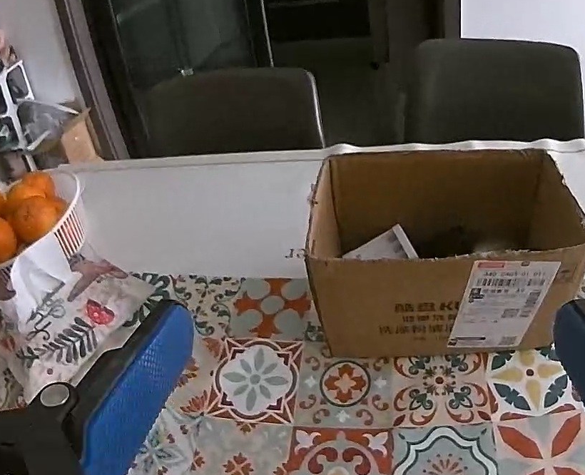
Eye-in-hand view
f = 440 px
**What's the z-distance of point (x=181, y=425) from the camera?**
~416mm

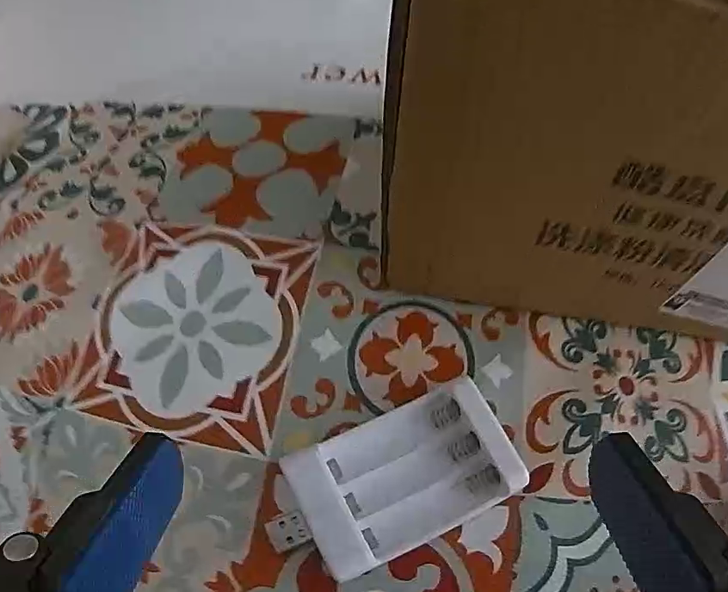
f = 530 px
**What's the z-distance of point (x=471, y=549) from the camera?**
~169mm

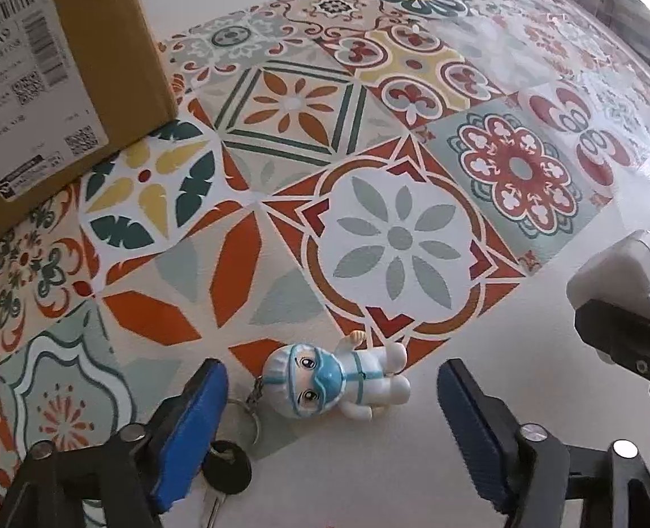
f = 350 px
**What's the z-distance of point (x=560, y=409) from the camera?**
~125mm

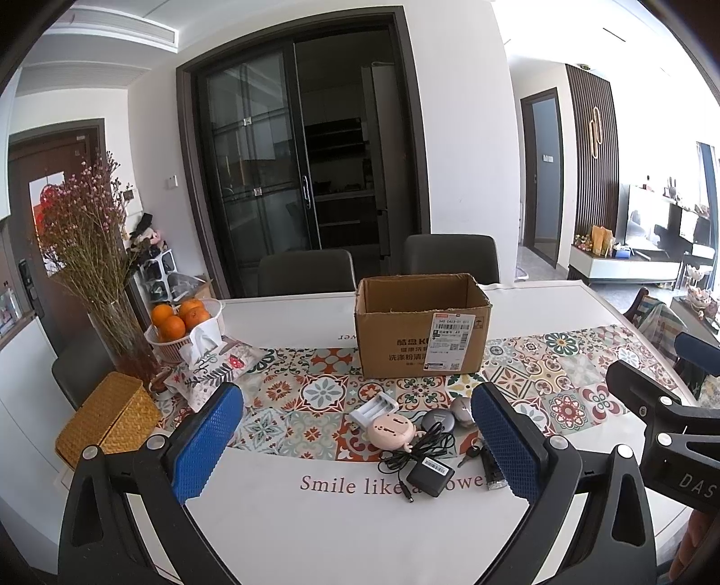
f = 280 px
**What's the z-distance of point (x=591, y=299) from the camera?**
~667mm

